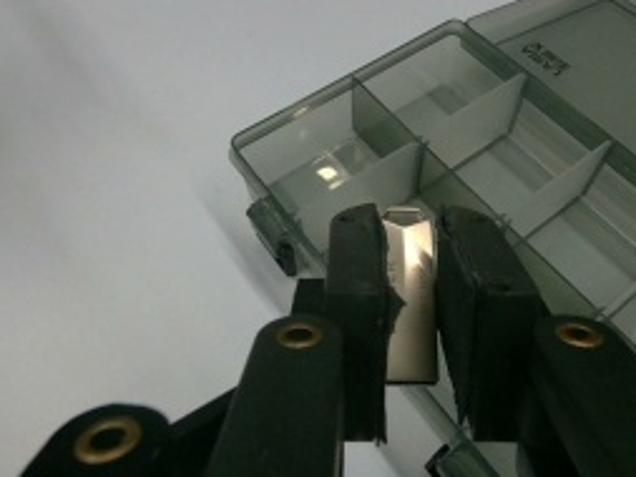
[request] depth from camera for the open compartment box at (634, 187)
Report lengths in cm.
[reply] 22.2
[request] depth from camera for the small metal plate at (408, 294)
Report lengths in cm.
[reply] 9.4
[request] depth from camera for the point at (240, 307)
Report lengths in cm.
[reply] 23.7
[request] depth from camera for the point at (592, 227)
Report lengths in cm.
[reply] 24.2
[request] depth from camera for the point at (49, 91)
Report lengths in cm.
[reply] 30.9
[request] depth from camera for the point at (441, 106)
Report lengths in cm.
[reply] 28.5
